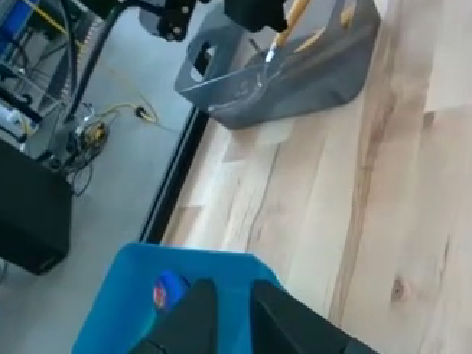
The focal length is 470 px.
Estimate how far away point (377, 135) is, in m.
0.401
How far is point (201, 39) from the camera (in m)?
0.551
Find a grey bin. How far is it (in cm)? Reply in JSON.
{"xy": [248, 91], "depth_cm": 48.1}
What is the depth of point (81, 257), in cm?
242.0
